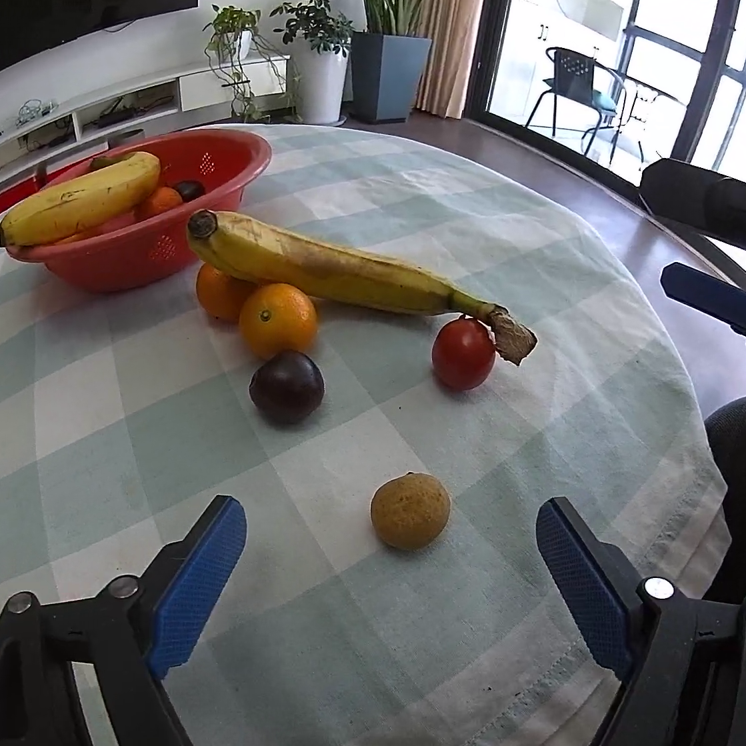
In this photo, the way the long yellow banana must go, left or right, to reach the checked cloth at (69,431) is left.
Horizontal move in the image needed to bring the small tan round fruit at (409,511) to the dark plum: left.
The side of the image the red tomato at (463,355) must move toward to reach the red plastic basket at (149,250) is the left.
